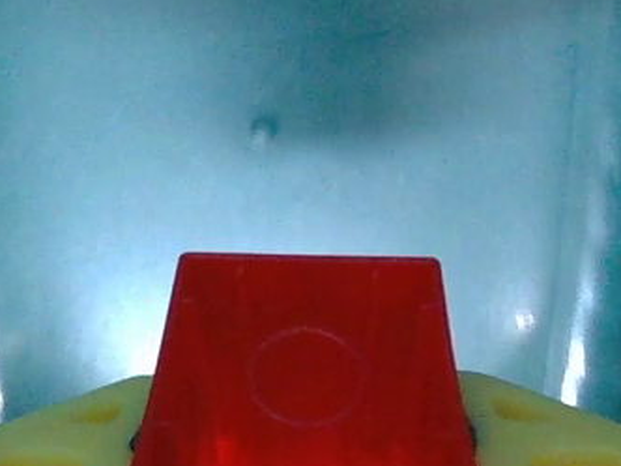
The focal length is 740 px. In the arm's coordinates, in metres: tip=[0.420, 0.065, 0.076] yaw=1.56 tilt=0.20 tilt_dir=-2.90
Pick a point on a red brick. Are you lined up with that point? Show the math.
Red brick: pixel (302, 405)
Going straight down, the gripper lands at: (305, 414)
Gap right in the picture ~ 0.001 m
Gap up in the picture ~ 0.012 m
Picture right, in the arm's axes = (cos(yaw), sin(yaw)) = (cos(1.56), sin(1.56)) = (0.011, 1.000)
Picture up, in the arm's axes = (-sin(yaw), cos(yaw)) = (-1.000, 0.011)
Move = gap right * picture right + gap up * picture up = 0.001 * (0.011, 1.000) + 0.012 * (-1.000, 0.011) = (-0.012, 0.001) m
Target = tip + move = (0.420, 0.065) + (-0.012, 0.001) = (0.408, 0.066) m
Distance to move = sqrt((-0.012)**2 + 0.001**2) = 0.012 m
Lined up (within 0.02 m)? 0.012 < 0.02, so yes
